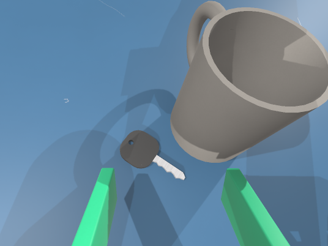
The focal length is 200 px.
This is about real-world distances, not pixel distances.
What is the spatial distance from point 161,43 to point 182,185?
14.0cm

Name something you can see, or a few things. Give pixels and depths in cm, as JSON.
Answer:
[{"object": "mug", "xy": [255, 68], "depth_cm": 14.7}, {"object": "key", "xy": [145, 153], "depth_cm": 14.9}]

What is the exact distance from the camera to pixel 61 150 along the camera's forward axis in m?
0.142

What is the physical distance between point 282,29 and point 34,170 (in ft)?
0.587

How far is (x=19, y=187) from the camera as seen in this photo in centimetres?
12.7

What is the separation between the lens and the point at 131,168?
14.5 centimetres

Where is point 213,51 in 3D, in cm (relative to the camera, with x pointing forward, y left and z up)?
(13.6, -3.2, 4.7)

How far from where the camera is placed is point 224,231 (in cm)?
13.7

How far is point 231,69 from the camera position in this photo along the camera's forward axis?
156 mm

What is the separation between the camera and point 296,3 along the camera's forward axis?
27.5 centimetres

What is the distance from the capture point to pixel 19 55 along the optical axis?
0.173 meters

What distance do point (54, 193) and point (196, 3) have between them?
9.67 inches

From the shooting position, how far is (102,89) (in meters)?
0.171

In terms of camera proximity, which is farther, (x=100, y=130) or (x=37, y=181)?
(x=100, y=130)

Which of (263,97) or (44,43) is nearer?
(263,97)

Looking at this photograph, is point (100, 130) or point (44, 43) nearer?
point (100, 130)

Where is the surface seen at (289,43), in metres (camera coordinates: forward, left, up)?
(0.123, -0.072, 0.045)

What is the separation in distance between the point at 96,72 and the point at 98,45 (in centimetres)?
3.2
